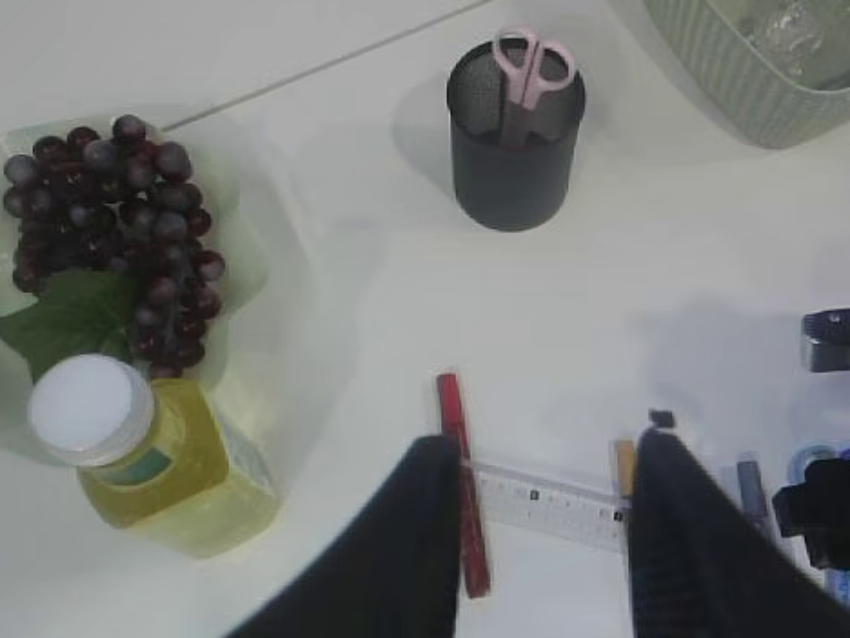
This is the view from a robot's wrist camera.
the ruler located at (x=560, y=509) side relative to gripper (left/right): right
the cap side relative to gripper (left/right): left
camera range to the cap: 13.3 inches
